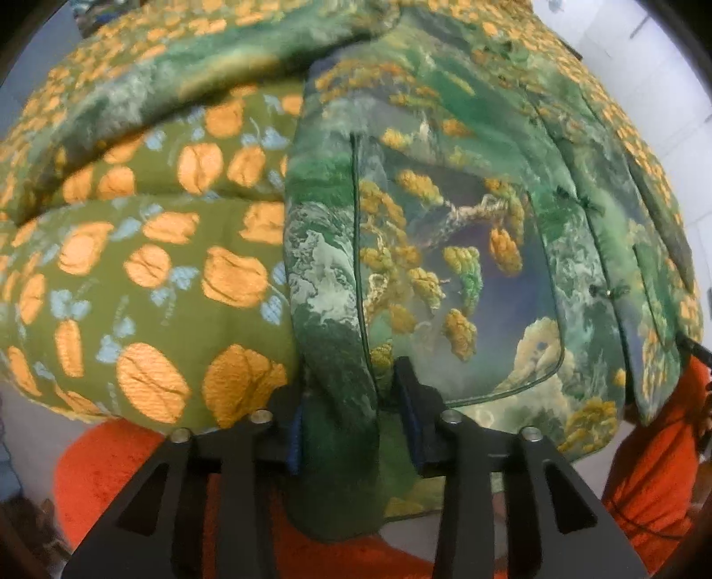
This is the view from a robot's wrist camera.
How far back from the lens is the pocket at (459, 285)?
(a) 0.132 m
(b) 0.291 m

a

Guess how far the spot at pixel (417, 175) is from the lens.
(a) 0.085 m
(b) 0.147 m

b

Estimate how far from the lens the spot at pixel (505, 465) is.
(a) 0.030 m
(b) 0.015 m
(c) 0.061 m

c

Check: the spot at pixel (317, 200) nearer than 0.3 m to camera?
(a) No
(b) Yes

b

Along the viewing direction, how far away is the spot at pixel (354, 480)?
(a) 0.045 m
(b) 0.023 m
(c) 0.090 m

c

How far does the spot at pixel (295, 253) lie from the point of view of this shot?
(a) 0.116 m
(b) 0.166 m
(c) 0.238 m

a

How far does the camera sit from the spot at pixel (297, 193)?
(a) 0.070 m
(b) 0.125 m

b

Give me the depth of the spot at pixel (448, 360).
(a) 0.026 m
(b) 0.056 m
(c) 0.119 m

c

